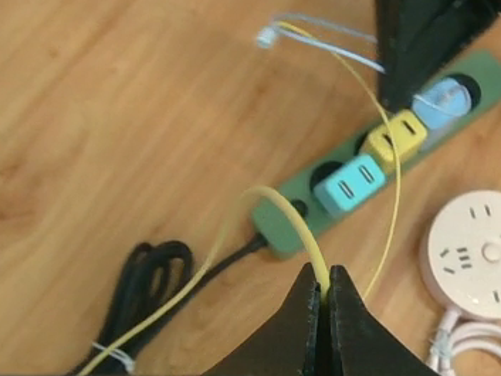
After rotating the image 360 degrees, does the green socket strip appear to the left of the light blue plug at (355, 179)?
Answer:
No
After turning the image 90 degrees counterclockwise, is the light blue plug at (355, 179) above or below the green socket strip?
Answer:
Below
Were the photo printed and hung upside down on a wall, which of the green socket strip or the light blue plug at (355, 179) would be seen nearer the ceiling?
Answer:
The light blue plug
